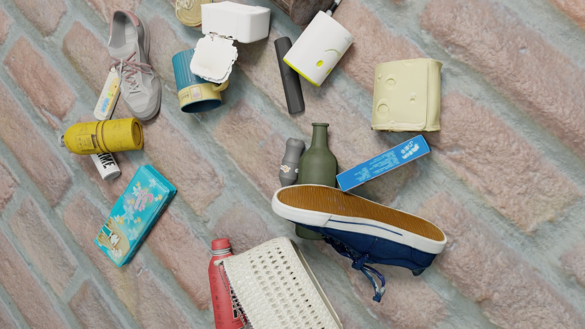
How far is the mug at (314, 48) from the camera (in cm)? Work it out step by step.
Edges: (338, 22), (299, 74)
Actual size ≈ 11.6 cm
Size in pixels = √((338 - 299)² + (74 - 22)²) = 65 px
Focal length ≈ 420 px
Depth = focal length · actual size / size in pixels = 420 · 11.6 / 65 = 75.0 cm
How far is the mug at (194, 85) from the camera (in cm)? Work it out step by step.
Edges: (189, 49), (202, 111)
Actual size ≈ 12.7 cm
Size in pixels = √((202 - 189)² + (111 - 49)²) = 63 px
Depth = focal length · actual size / size in pixels = 420 · 12.7 / 63 = 84.7 cm
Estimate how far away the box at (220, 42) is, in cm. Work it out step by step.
Edges: (222, 2), (222, 83)
Actual size ≈ 14.9 cm
Size in pixels = 83 - 2 = 81 px
Depth = focal length · actual size / size in pixels = 420 · 14.9 / 81 = 77.3 cm
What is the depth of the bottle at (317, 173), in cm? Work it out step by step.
Edges: (323, 123), (309, 239)
Actual size ≈ 21.3 cm
Size in pixels = √((323 - 309)² + (239 - 123)²) = 117 px
Depth = focal length · actual size / size in pixels = 420 · 21.3 / 117 = 76.5 cm
